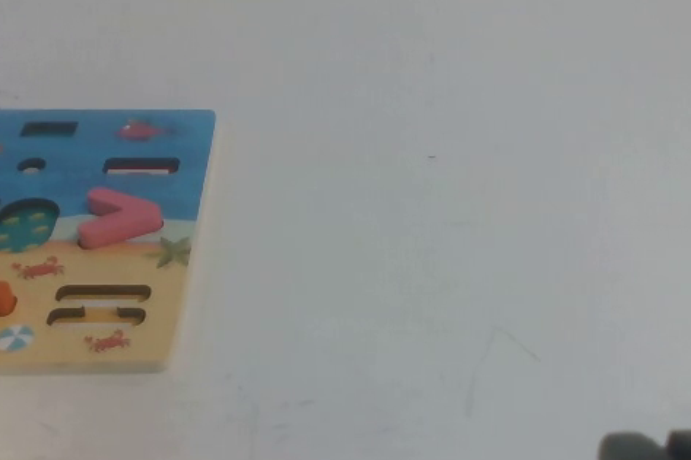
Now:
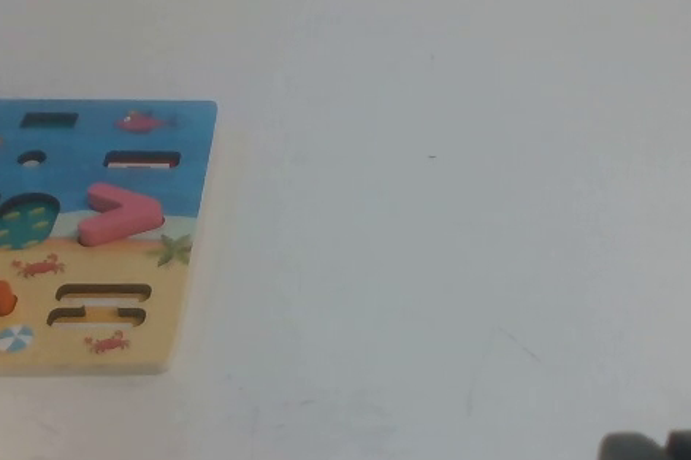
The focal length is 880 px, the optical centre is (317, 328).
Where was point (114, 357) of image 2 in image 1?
[114, 355]
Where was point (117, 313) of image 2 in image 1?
[117, 313]
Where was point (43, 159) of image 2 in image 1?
[42, 166]
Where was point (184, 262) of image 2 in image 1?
[183, 263]
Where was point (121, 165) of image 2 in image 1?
[121, 171]
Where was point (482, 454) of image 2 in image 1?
[482, 448]
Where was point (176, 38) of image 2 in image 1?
[174, 50]
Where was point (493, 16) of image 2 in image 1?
[487, 27]
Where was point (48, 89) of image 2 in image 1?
[48, 99]
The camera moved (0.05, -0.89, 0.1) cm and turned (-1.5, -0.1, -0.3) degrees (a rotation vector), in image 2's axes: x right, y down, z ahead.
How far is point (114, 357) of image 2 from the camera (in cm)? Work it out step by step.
In image 1: (114, 355)
Lens distortion: small
With the camera's turn undone = (114, 355) rotated by (1.5, 0.1, 0.3) degrees = (116, 331)
Shift in y = 331 - 357 = -26 px
Pixels from centre = 331 - 328 = 3 px
Depth = (focal length · move down - pixels from centre · move ahead) / shift = (880 · (-0.89) - 3 · 0.1) / (-26) = (-783.2 - 0.3) / (-26) = -783.5 / (-26) = 30.1 cm
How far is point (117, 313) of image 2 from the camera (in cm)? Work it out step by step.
In image 1: (117, 313)
Lens distortion: small
With the camera's turn undone = (117, 313) rotated by (1.5, 0.1, 0.3) degrees = (119, 289)
Shift in y = 289 - 313 = -24 px
Pixels from centre = 289 - 328 = -39 px
Depth = (focal length · move down - pixels from centre · move ahead) / shift = (880 · (-0.89) - (-39) · 0.1) / (-24) = (-783.2 - (-3.9)) / (-24) = -779.3 / (-24) = 32.5 cm
